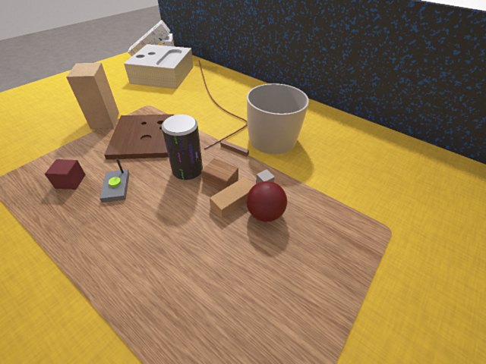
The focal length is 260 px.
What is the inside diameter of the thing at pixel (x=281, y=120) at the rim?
13 cm
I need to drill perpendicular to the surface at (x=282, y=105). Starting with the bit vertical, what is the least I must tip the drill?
86 deg
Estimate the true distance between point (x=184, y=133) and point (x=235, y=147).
17 cm
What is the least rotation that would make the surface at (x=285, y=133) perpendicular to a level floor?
4 deg
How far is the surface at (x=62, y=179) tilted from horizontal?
90 deg
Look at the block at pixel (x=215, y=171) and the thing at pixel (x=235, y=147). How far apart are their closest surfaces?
7 cm
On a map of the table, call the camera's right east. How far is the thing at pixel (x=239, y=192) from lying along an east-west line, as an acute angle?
41 deg
